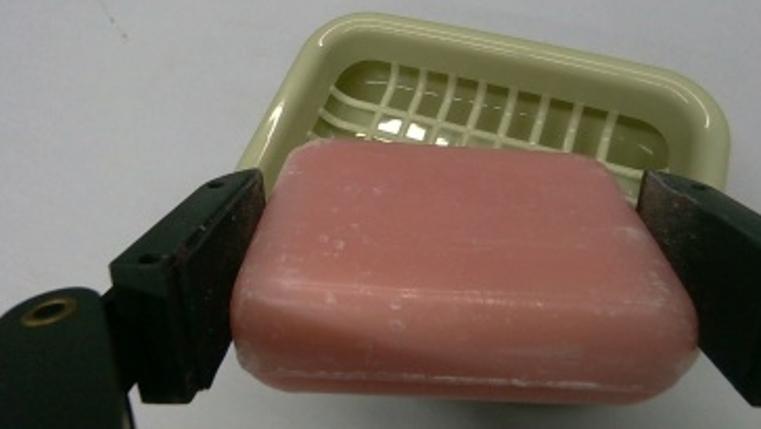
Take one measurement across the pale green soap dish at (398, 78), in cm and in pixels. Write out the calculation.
Real span ≈ 12.2 cm
Opposite edges: (274, 101), (721, 113)
Span in pixels = sqrt((721 - 274)^2 + (113 - 101)^2) = 447 px
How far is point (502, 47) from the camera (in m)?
0.133
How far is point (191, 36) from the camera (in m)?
0.197
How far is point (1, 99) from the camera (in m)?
0.196
